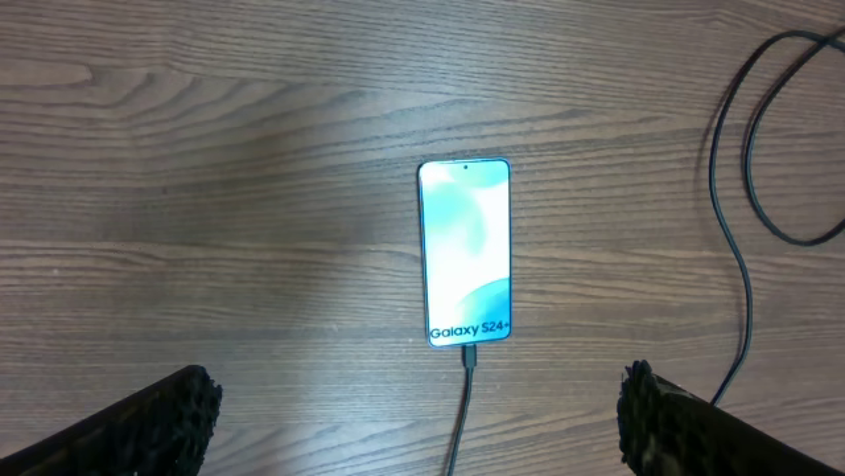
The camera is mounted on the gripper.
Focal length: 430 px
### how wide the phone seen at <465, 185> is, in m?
0.074

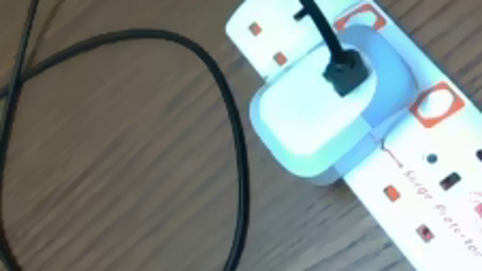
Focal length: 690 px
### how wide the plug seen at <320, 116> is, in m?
0.068

